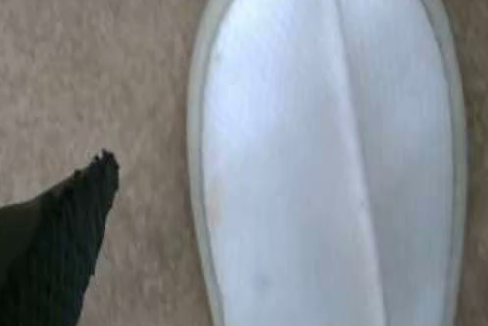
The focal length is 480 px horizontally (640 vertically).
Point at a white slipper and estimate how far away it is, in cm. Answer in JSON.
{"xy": [329, 210], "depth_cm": 17.3}
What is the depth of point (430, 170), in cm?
18.3
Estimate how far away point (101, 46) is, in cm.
20.6
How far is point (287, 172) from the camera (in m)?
0.177
